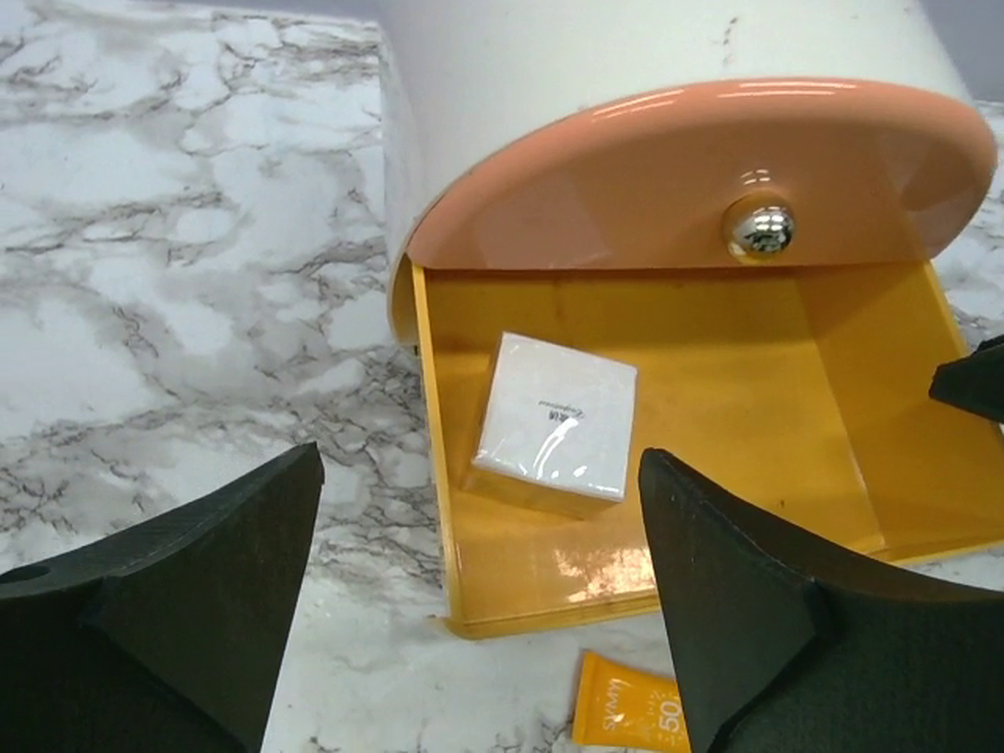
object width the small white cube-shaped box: 5.5 centimeters.
